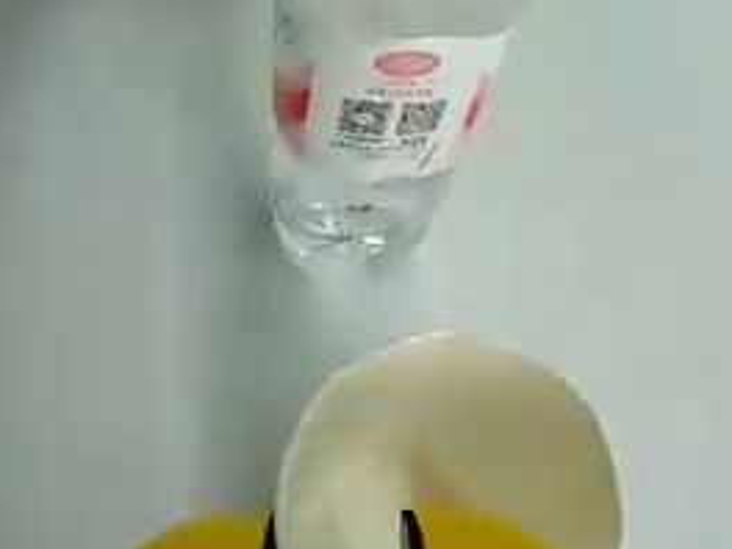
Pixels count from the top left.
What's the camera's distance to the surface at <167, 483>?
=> Approximately 16.2 centimeters.
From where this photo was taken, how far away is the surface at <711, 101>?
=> Approximately 30.2 centimeters.
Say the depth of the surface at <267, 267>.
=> Approximately 20.4 centimeters.
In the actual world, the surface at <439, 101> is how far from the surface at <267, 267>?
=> Approximately 10.0 centimeters.
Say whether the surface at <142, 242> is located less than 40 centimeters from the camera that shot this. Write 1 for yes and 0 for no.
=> 1
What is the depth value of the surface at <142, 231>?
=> Approximately 20.2 centimeters.
